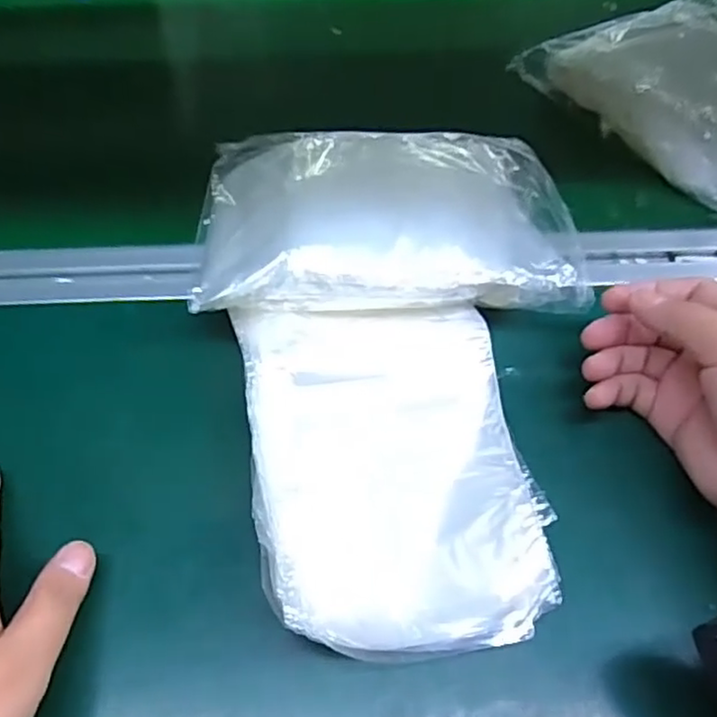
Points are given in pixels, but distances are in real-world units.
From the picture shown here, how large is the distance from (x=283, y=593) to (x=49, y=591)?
0.095 meters

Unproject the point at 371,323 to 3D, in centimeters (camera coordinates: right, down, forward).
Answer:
(0.6, -1.7, 34.8)

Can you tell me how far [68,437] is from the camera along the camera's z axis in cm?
33.6

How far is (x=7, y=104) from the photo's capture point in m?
0.866

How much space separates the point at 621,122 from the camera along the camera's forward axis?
447mm

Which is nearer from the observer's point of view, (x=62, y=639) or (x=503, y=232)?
(x=62, y=639)

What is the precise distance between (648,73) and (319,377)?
293 mm

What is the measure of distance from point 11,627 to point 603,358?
28.4 centimetres

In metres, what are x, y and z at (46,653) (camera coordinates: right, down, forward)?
(-0.119, 0.112, 0.237)

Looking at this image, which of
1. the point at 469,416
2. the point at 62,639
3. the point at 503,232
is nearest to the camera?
the point at 62,639

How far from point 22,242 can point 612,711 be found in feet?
3.239

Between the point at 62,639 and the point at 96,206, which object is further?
the point at 96,206

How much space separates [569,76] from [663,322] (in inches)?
9.16

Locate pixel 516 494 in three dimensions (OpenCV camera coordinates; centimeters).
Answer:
(6.9, 6.0, 28.7)

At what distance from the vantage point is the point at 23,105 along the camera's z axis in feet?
2.897

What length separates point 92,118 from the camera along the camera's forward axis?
0.955 meters

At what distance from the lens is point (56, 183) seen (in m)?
0.977

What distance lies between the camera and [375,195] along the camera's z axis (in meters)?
0.355

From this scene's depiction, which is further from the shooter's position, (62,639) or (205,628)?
(205,628)

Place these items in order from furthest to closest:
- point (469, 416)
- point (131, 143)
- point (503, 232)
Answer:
point (131, 143), point (503, 232), point (469, 416)

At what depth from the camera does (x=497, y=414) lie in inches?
12.50

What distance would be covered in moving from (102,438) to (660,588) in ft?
0.909

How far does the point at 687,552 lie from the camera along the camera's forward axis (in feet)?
0.950
